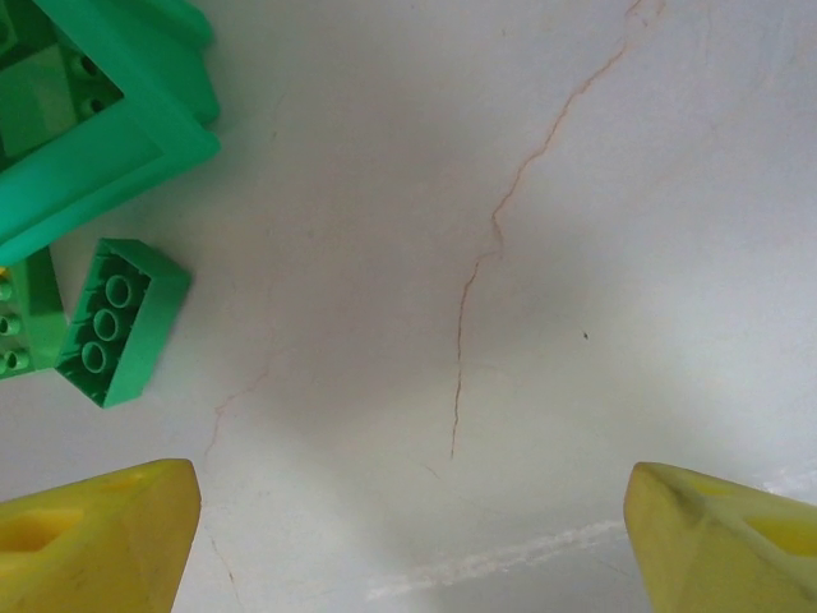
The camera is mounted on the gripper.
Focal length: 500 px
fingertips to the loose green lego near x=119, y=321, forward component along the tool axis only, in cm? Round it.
about 11 cm
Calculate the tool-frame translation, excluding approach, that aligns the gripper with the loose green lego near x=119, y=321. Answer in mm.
118 mm to the left, then 23 mm down
